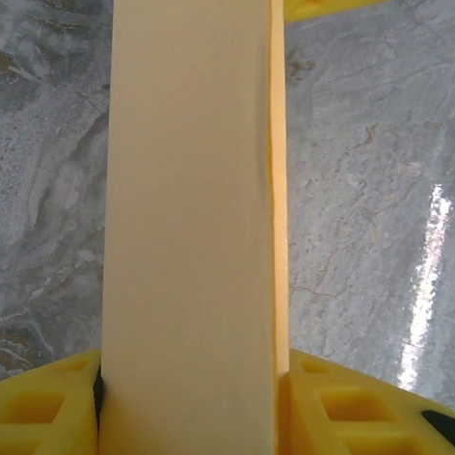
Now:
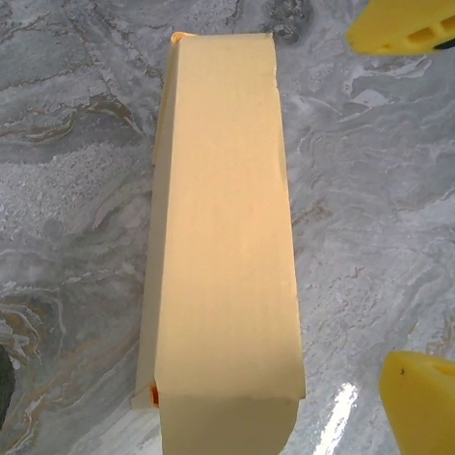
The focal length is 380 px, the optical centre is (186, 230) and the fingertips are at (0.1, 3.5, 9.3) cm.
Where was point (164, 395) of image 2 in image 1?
out of view
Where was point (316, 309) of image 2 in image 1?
[325, 209]
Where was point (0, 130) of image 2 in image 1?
out of view
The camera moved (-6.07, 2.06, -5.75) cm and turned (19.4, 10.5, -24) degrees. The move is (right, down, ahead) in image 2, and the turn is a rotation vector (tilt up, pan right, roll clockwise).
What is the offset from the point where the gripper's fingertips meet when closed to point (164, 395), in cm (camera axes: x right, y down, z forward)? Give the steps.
Match in image 1: out of view, so can't triangulate
Depth by eye ≈ 10.3 cm
Right of the camera = (x − centre x) × depth ÷ focal length = (164 − 186) × 10.3 ÷ 380 = -0.6 cm
Down from the camera = (y − centre y) × depth ÷ focal length = (395 − 230) × 10.3 ÷ 380 = 4.5 cm
Offset = (right, down, depth) − fingertips = (-0.6, 4.5, 10.3) − (0.1, 3.5, 9.3) = (-0.7, 1.0, 1.0) cm
Between the fingers? maybe
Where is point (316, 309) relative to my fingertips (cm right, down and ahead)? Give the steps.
Match in image 1: (325, 209)
Lens distortion: small
Corrected for the turn = (325, 209) rotated by (-19.4, -10.5, 24) degrees = (227, 381)
Parallax in x = 227 − 316 = -89 px
Pixels from centre = 227 − 186 = 41 px
Depth = (focal length × move right − pixels from centre × move ahead) ÷ parallax = (380 × (-6.07) − 41 × (-5.75)) ÷ (-89) = (-2306.6 − (-235.75)) ÷ (-89) = -2070.85 ÷ (-89) = 23.3 cm
Right of the camera = (x − centre x) × depth ÷ focal length = (316 − 186) × 23.3 ÷ 380 = 8.0 cm
Down from the camera = (y − centre y) × depth ÷ focal length = (309 − 230) × 23.3 ÷ 380 = 4.8 cm
Offset = (right, down, depth) − fingertips = (8.0, 4.8, 23.3) − (0.1, 3.5, 9.3) = (7.9, 1.3, 14.0) cm
Between the fingers? no
